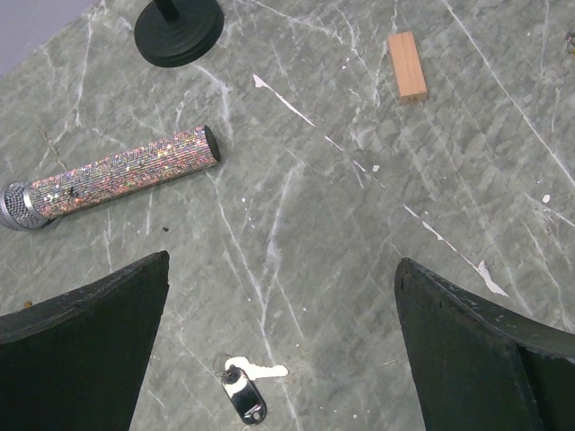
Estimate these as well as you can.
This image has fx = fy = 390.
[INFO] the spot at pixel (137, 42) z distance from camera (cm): 46.4
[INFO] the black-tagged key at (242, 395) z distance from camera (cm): 31.6
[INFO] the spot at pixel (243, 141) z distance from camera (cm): 40.0
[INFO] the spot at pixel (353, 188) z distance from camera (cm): 35.6
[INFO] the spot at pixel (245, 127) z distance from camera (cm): 40.5
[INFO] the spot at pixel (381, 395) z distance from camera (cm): 29.4
